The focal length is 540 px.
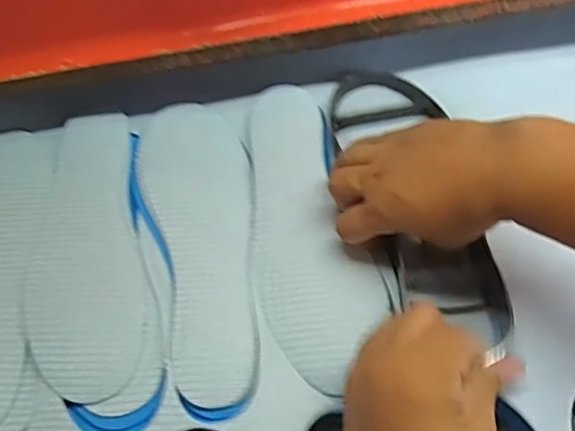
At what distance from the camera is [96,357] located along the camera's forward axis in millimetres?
397

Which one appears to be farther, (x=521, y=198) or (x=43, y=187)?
(x=43, y=187)

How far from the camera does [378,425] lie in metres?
0.28

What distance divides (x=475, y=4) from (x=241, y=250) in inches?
10.60

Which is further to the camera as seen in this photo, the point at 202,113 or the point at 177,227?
the point at 202,113

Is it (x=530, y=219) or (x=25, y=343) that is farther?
(x=25, y=343)

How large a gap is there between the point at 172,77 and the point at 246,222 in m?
0.14

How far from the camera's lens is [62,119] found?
49.6cm

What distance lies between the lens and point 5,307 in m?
0.42

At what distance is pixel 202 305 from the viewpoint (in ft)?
1.34

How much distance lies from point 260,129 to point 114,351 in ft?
0.71

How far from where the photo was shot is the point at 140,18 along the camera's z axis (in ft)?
1.38

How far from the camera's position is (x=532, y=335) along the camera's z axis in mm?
336

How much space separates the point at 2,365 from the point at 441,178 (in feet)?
1.12

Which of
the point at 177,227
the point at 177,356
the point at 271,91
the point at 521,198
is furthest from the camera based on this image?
the point at 271,91

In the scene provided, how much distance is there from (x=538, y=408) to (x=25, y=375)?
0.35 meters

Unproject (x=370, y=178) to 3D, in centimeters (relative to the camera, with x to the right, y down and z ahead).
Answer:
(5.5, -2.4, 35.7)

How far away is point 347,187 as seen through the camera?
14.77 inches

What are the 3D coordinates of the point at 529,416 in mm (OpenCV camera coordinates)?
(142, 118, 318)

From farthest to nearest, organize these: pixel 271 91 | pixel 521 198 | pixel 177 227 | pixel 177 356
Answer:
pixel 271 91 > pixel 177 227 > pixel 177 356 > pixel 521 198

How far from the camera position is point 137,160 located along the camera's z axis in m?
0.47

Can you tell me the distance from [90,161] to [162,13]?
5.67 inches

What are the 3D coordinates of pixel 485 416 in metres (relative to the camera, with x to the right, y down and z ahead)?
(0.107, 0.108, 0.291)
